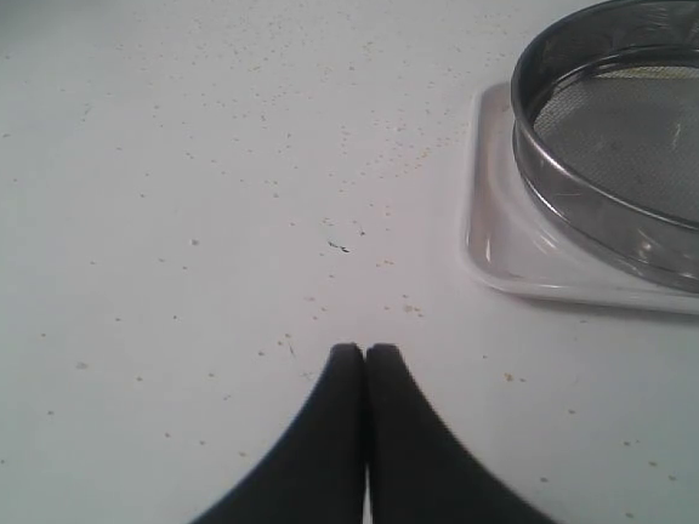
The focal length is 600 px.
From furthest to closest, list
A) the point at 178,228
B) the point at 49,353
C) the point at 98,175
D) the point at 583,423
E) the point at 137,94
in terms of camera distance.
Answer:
the point at 137,94
the point at 98,175
the point at 178,228
the point at 49,353
the point at 583,423

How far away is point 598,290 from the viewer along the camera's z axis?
0.29 m

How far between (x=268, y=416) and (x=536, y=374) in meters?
0.12

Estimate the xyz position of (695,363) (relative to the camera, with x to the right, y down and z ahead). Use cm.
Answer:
(15.0, 4.4, 26.3)

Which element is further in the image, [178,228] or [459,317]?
[178,228]

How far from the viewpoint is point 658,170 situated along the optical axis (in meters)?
0.34

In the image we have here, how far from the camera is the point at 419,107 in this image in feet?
1.37

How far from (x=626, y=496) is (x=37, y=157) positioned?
409 millimetres

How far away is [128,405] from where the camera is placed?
277 mm

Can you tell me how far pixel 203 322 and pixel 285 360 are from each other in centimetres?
5.1

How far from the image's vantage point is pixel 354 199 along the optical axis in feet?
1.17

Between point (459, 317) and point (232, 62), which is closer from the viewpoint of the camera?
point (459, 317)

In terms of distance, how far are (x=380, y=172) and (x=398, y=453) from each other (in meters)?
0.30

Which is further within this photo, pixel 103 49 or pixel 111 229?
pixel 103 49

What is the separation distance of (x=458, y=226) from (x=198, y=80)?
26.7cm

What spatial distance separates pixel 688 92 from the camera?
0.38 m

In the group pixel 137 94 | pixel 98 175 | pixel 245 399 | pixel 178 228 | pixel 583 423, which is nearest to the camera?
pixel 583 423

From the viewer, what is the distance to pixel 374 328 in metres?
0.29

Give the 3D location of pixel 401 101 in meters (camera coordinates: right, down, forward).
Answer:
(0.037, -0.116, 0.426)

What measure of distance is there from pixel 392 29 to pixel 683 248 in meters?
0.33

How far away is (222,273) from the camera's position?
0.33m

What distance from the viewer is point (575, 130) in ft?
1.23

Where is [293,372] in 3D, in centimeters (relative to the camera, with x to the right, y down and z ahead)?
(-2.6, 5.1, 27.9)
